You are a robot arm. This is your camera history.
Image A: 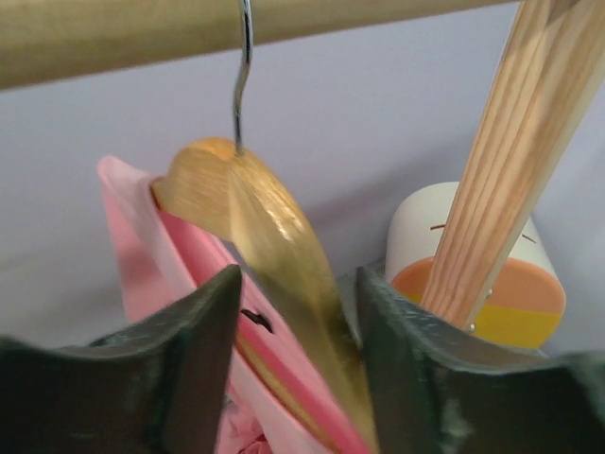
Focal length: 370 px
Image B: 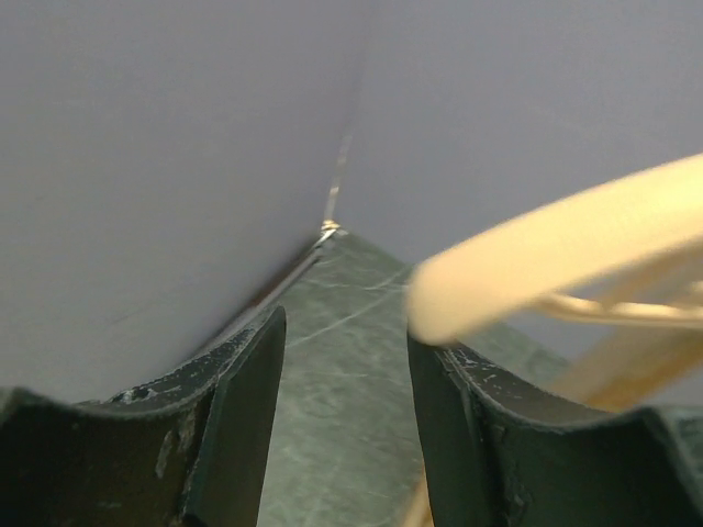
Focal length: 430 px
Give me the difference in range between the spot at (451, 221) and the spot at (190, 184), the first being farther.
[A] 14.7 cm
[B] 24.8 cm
B
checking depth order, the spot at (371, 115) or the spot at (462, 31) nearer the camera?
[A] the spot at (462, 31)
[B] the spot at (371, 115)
A
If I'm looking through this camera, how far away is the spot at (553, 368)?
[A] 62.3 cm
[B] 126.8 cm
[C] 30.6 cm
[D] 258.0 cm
A
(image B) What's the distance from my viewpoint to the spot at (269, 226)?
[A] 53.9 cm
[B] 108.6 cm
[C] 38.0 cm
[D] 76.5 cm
A
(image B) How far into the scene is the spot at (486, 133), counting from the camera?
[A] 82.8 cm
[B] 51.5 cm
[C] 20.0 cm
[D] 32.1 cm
B
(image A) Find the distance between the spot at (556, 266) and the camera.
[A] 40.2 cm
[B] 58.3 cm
B
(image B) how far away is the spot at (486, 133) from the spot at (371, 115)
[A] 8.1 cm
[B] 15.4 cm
B
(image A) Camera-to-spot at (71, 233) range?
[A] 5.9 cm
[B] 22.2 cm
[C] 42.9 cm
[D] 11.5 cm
C
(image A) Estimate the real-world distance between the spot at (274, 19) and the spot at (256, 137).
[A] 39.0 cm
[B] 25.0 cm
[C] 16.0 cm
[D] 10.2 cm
A
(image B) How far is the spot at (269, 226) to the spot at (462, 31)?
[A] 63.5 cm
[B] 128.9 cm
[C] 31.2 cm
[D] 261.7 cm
C
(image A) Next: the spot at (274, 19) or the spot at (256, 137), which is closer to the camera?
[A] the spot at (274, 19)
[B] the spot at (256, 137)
A
